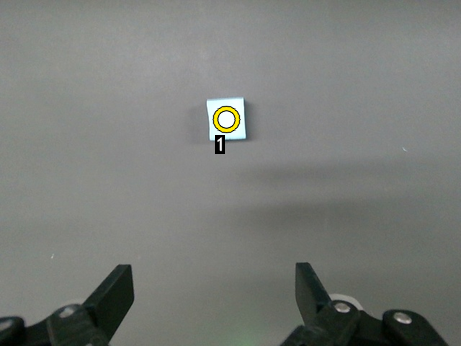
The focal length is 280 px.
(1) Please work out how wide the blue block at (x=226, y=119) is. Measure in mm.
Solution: About 58 mm.
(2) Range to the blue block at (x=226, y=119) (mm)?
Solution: It's about 444 mm away.
